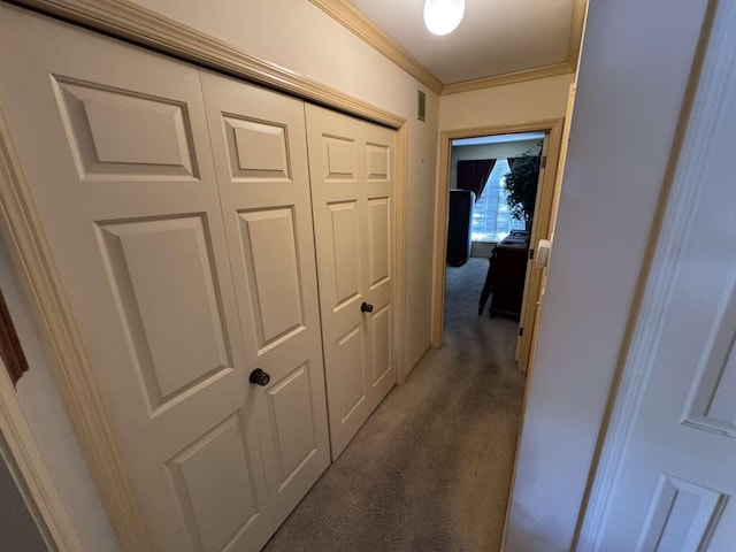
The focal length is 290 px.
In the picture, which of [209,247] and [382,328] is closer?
[209,247]

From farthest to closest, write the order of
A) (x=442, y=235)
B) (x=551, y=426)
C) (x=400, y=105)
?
(x=442, y=235)
(x=400, y=105)
(x=551, y=426)

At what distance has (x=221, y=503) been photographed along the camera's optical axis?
106cm

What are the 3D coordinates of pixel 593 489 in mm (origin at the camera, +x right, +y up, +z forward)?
(613, -579, 792)

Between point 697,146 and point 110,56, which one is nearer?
point 697,146

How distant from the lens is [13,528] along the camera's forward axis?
511mm

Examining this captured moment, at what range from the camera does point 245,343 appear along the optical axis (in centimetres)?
107

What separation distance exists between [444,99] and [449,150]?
14.9 inches

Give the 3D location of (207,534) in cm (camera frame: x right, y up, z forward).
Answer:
(-56, -91, 103)

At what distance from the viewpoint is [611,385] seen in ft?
2.31

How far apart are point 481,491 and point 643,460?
106cm

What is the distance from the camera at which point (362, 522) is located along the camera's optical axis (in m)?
1.39

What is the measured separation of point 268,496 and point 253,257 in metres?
1.05

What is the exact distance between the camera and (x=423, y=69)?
6.40 feet

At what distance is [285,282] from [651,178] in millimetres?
1130

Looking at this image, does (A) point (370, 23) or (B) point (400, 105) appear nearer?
(A) point (370, 23)

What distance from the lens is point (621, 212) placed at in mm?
607

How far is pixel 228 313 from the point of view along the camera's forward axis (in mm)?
996

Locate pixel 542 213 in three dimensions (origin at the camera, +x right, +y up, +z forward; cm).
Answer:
(130, 47, 218)

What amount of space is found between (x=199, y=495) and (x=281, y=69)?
58.4 inches

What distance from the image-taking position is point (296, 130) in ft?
3.79

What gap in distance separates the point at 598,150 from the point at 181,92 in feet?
3.39

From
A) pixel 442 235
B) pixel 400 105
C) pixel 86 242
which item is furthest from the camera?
pixel 442 235
